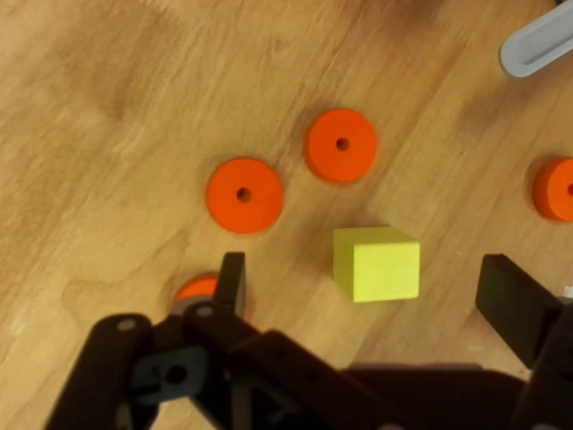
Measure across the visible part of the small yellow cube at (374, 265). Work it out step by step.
Physical span: about 4.2 cm
Edges: (332, 265), (419, 265)
Apparent span = 419 - 332 = 87 px
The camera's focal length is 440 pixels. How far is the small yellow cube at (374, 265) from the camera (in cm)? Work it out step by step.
Depth = focal length * physical span / apparent span = 440 * 4.2 / 87 = 21.2 cm
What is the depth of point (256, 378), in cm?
8.7
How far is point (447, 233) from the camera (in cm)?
24.6
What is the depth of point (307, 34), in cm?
22.1
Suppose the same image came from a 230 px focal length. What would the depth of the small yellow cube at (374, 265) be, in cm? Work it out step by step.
Depth = focal length * physical span / apparent span = 230 * 4.2 / 87 = 11.1 cm
